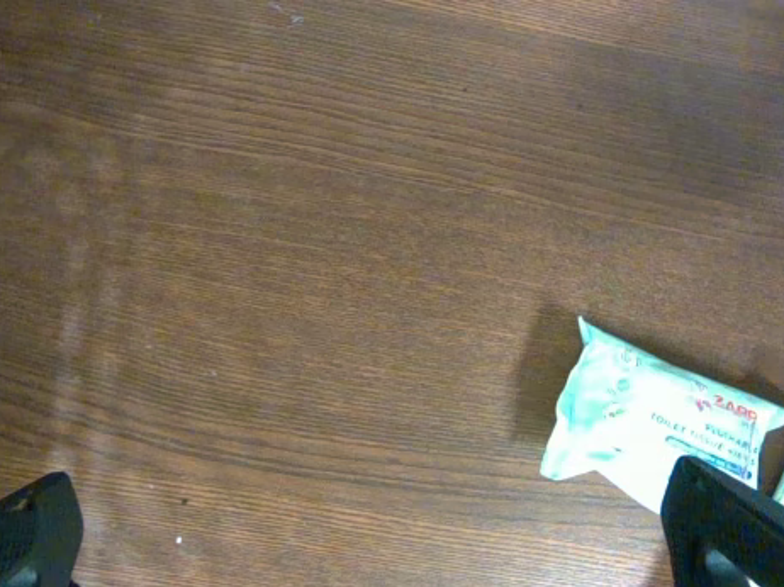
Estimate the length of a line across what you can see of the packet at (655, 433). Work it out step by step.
True size: about 6.8 cm
Edges: (628, 495), (684, 369)
Size in the image = sqrt((684 - 628)^2 + (495 - 369)^2) = 138 px
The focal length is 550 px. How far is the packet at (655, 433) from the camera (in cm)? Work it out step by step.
Distance from the camera = focal length * true size / size in the image = 550 * 6.8 / 138 = 27.1 cm
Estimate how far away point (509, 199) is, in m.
0.31
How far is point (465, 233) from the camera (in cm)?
30.3
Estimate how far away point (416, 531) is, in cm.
28.3
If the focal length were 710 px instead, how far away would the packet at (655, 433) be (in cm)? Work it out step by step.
Distance from the camera = focal length * true size / size in the image = 710 * 6.8 / 138 = 35.0 cm
